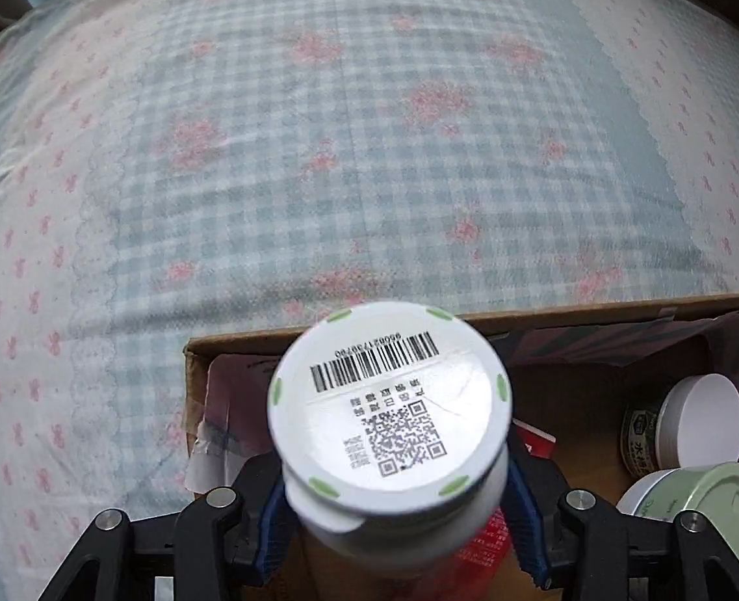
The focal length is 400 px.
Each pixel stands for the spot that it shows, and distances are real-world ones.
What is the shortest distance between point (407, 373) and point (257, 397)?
0.092 meters

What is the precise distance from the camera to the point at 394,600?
14.0 cm

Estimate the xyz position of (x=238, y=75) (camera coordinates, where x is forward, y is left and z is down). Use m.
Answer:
(0.258, 0.102, -0.170)

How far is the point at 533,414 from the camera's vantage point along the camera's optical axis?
20.4 centimetres

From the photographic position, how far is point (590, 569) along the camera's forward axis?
0.162 feet

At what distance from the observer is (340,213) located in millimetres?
231

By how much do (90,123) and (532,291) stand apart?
1.178 feet

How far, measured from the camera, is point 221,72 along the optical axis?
0.848 ft

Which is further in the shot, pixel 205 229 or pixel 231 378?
pixel 205 229

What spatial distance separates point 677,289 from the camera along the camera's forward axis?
232mm

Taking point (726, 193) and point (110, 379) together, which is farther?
point (726, 193)

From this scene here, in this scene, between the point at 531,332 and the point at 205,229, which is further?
the point at 205,229

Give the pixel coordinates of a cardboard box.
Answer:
(597, 315)

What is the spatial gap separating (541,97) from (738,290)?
0.240 m

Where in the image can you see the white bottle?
(390, 417)

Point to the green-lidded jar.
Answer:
[701, 508]

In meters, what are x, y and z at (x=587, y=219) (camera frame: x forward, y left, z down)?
(0.238, -0.145, -0.057)

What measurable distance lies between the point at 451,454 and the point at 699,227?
33.1 centimetres

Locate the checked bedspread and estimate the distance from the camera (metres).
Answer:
[337, 118], 0.249 metres

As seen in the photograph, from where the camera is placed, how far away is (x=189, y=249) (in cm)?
22.4

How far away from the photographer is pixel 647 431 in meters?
0.174
